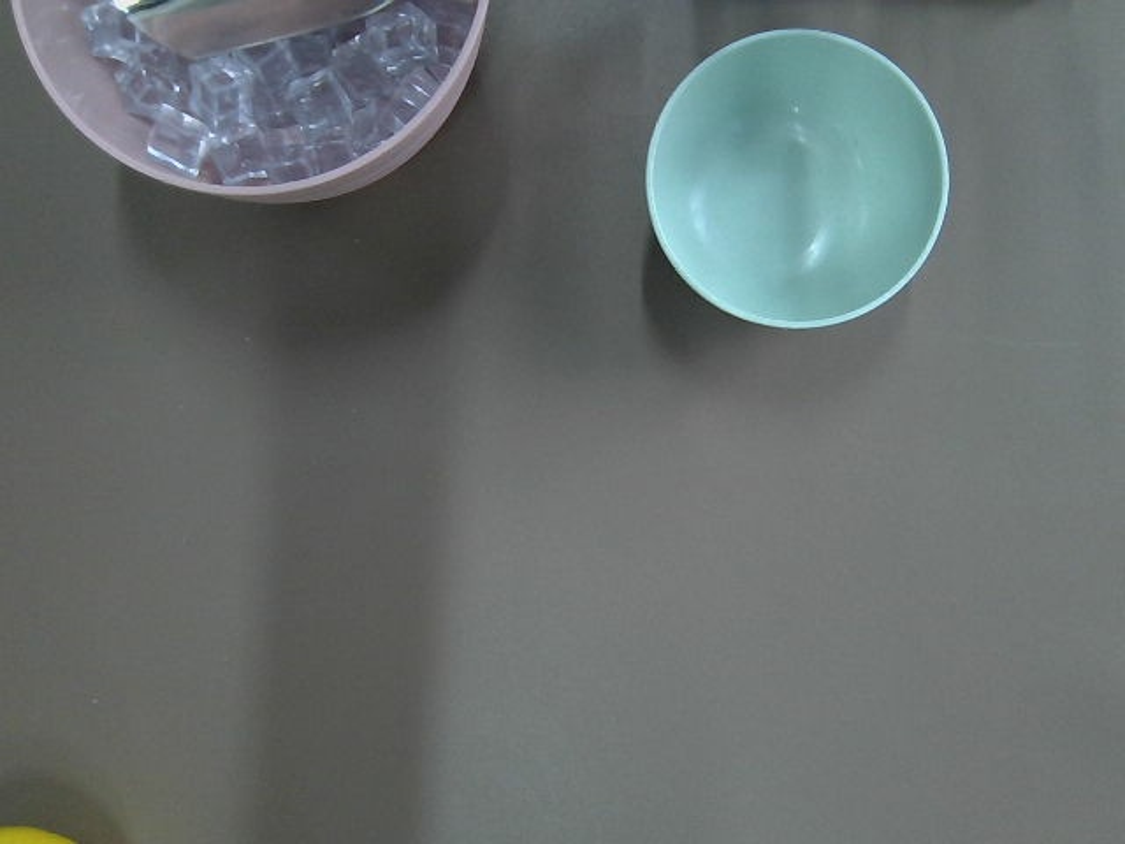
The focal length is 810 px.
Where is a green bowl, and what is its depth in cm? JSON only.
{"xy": [798, 166], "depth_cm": 41.5}
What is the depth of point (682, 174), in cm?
40.1
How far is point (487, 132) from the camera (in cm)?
42.6
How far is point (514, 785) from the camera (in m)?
0.416
